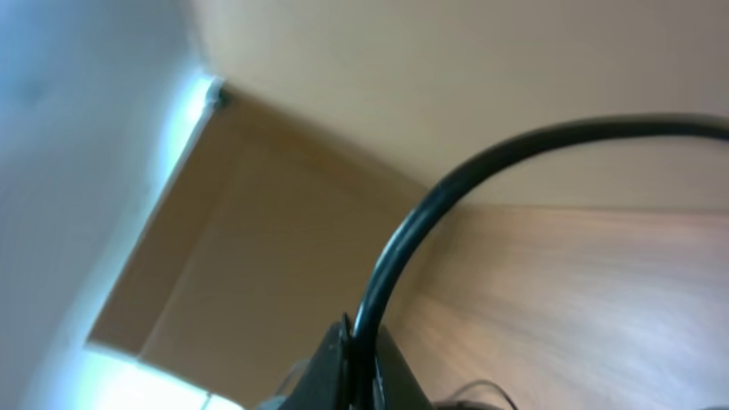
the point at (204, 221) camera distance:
985mm
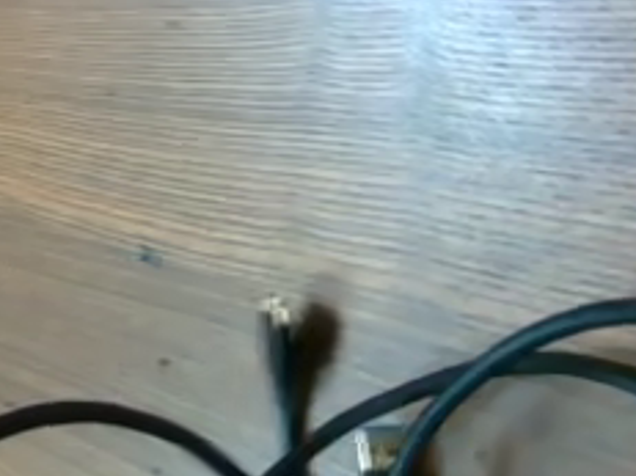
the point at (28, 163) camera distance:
368mm
